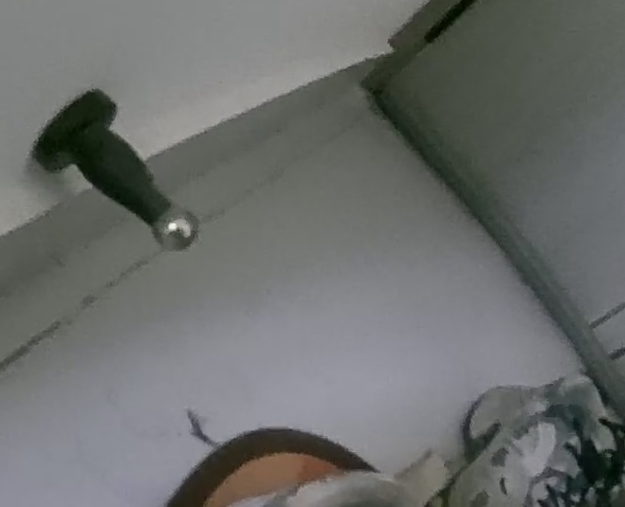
more distant of the surface at (240, 475) / the surface at (615, 161) ... The surface at (615, 161).
sensor-to-surface at (548, 259) distance ... 923 mm.
the surface at (614, 310) distance from lens ... 906 mm.
excess range of the surface at (541, 167) relative to the surface at (357, 2) ... 327 mm.
